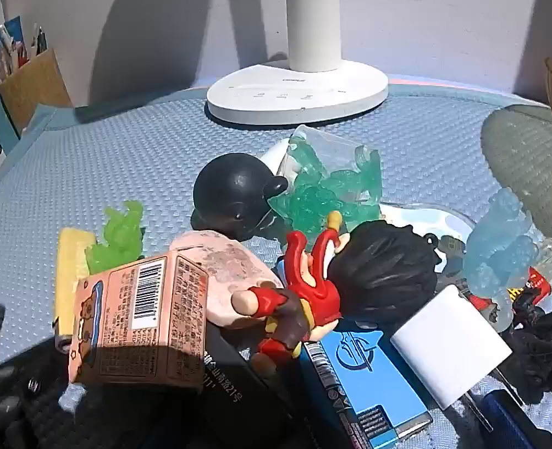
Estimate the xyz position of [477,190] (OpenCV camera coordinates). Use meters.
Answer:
(0.110, -0.024, 0.166)

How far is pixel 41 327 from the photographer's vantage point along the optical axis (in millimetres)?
140

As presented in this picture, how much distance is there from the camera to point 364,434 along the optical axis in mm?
73

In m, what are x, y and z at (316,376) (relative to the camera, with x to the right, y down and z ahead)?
(0.010, 0.041, 0.085)

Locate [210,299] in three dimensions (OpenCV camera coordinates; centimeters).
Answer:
(-2.3, 2.5, 11.7)

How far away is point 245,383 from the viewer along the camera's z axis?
0.309 feet

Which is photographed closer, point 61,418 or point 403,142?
point 61,418

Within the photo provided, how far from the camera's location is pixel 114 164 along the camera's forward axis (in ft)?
0.800

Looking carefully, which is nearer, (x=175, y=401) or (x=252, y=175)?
(x=175, y=401)

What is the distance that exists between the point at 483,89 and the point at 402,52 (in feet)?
0.321

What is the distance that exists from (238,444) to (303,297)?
48 mm

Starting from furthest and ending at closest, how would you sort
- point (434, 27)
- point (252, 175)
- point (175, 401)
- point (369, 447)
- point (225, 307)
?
point (434, 27) > point (252, 175) > point (225, 307) > point (175, 401) > point (369, 447)

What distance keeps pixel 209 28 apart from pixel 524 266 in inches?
15.66

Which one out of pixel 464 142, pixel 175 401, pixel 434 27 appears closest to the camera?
pixel 175 401

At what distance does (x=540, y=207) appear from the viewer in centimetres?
15.1

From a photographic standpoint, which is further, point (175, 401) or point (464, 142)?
point (464, 142)

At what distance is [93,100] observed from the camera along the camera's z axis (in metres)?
0.437

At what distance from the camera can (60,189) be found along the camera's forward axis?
0.786 feet

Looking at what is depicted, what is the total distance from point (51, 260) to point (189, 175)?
0.102 meters

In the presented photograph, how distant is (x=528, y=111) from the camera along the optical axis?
24.1 cm

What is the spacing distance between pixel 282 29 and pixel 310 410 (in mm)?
377

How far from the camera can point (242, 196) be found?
14.1 cm

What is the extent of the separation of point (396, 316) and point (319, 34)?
10.52 inches
